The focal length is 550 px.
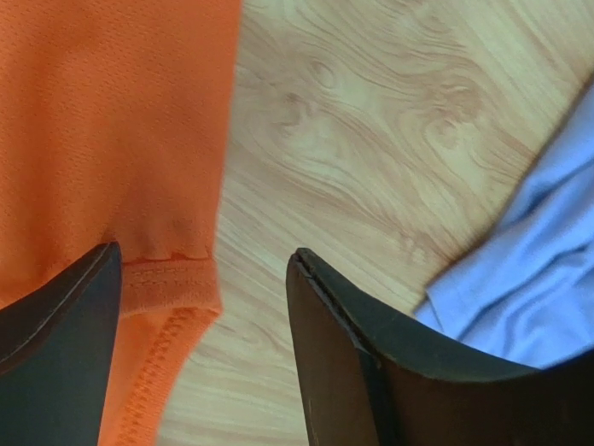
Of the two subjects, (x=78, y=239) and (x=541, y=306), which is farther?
(x=541, y=306)

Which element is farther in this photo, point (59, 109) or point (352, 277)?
point (352, 277)

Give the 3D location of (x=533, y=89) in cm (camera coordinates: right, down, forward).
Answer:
(10.5, -6.1, 26.4)

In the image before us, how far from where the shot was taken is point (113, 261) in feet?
0.443

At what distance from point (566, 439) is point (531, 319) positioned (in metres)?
0.273

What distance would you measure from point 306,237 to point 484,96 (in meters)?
0.100

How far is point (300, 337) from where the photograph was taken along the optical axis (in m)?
0.130

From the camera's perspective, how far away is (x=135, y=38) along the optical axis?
0.472 ft

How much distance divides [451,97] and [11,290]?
18.1 cm

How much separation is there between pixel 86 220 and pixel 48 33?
0.052 metres

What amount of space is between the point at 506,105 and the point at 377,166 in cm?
7.4

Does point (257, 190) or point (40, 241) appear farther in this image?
point (257, 190)

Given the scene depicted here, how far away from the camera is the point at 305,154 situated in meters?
0.201

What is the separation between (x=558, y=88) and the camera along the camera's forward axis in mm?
275

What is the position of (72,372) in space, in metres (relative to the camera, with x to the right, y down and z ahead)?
(-0.040, 0.027, 0.095)

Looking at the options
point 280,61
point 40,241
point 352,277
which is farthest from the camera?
point 352,277

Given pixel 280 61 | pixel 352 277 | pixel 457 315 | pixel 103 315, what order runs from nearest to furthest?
pixel 103 315
pixel 280 61
pixel 352 277
pixel 457 315

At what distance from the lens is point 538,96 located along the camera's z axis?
269 mm

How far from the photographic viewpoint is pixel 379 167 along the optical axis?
226 millimetres

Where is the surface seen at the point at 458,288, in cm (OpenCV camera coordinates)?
(7.4, 3.0, 27.7)

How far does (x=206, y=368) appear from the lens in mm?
214

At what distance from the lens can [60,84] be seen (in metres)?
0.136

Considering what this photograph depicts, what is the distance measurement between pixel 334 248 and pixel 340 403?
0.137 m
